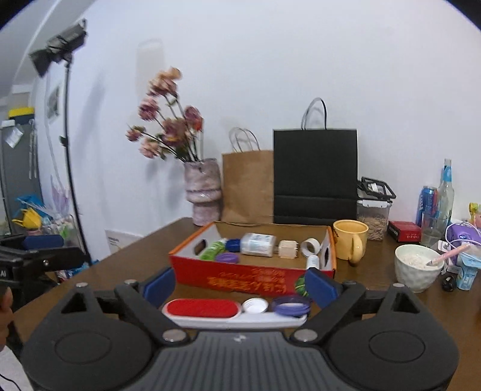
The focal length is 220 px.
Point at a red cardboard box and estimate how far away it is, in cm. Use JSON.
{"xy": [264, 276], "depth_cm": 39.3}
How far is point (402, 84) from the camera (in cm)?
49.0
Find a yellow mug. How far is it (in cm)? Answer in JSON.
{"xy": [349, 232], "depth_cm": 48.8}
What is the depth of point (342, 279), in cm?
43.6
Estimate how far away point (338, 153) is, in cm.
56.7
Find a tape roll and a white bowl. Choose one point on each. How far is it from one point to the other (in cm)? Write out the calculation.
Tape roll: at (311, 241), depth ≈ 53.6 cm
White bowl: at (418, 278), depth ≈ 31.6 cm
Offset across the image ≈ 17.3 cm
Depth offset = 53.6 − 31.6 = 22.0 cm
Straight-line distance = √(offset across the image² + depth offset²) = √(17.3² + 22.0²) = 28.0 cm
